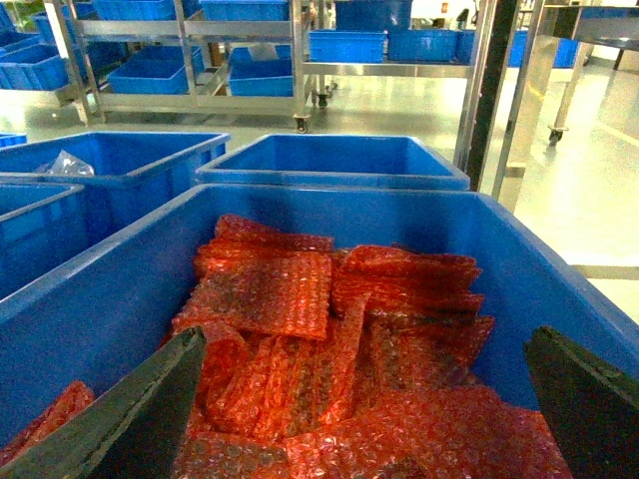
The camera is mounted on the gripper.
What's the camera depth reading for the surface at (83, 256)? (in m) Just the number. 0.279
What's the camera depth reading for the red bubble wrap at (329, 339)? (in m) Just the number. 0.347
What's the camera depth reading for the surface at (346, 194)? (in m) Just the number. 0.476
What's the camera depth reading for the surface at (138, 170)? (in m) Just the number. 0.558
